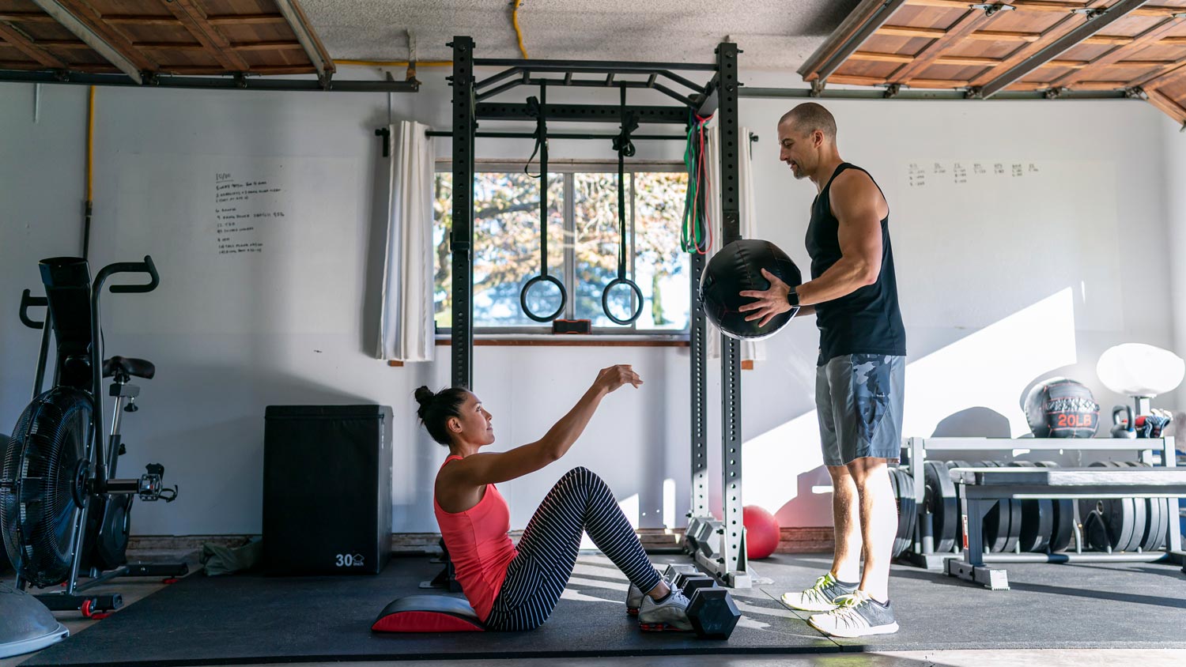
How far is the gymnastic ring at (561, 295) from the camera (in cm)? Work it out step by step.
Edge pixels: (544, 272), (544, 322)
Real size: about 23.3 cm
Apparent size = 322 - 272 = 50 px
Focal length: about 850 px
Depth = focal length * real size / apparent size = 850 * 23.3 / 50 = 396.1 cm
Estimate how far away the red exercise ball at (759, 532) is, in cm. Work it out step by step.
Edge pixels: (757, 505), (763, 558)
Real size: about 27.5 cm
Apparent size = sqrt((763 - 757)^2 + (558 - 505)^2) = 53 px
Depth = focal length * real size / apparent size = 850 * 27.5 / 53 = 441.0 cm
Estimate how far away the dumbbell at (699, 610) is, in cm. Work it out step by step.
Edge pixels: (626, 596), (740, 613)
Real size: about 36.7 cm
Apparent size = sqrt((740 - 626)^2 + (613 - 596)^2) = 115 px
Depth = focal length * real size / apparent size = 850 * 36.7 / 115 = 271.3 cm
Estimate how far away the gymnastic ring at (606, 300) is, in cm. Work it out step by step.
Edge pixels: (622, 275), (622, 325)
Real size: about 23.7 cm
Apparent size = 325 - 275 = 50 px
Depth = focal length * real size / apparent size = 850 * 23.7 / 50 = 402.9 cm
